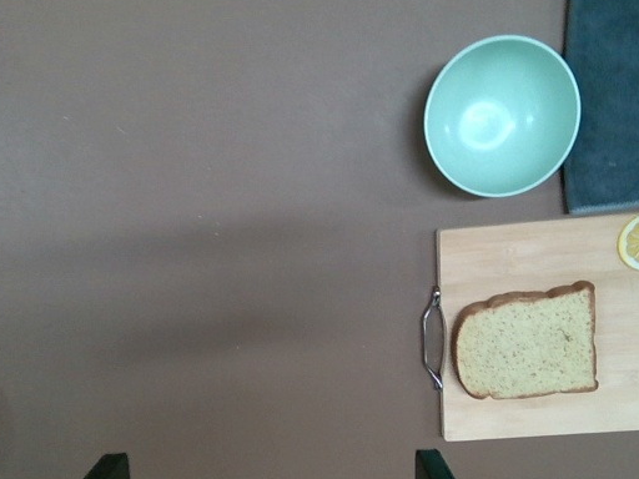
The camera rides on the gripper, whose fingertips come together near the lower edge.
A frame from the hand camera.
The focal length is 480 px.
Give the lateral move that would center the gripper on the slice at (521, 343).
Right 23.2 centimetres.
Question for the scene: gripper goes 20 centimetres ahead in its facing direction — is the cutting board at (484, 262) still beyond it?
Yes.
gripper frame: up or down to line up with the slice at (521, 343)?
Down.
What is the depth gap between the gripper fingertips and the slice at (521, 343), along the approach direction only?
32.1 centimetres.
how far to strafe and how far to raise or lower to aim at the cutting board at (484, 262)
Right 19.4 centimetres and up 4.2 centimetres.
